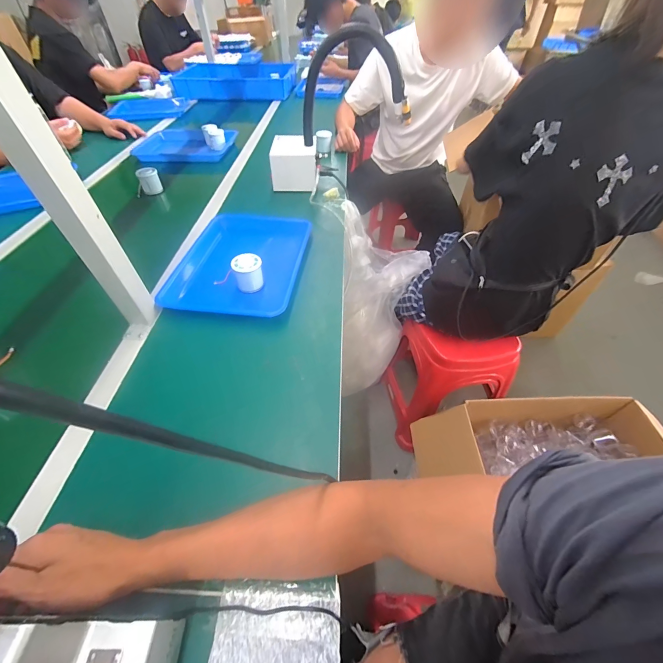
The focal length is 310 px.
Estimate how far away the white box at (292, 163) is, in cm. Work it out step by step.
Edge pixels: (292, 135), (292, 192)
Physical size ≈ 17.2 cm
Size in pixels = 192 - 135 = 57 px
Distance from the camera = focal length × physical size / size in pixels = 310 × 17.2 / 57 = 93.5 cm
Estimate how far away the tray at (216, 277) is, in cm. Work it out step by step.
Edge pixels: (162, 286), (295, 285)
Physical size ≈ 29.0 cm
Size in pixels = √((295 - 162)² + (286 - 285)²) = 133 px
Distance from the camera = focal length × physical size / size in pixels = 310 × 29.0 / 133 = 67.6 cm
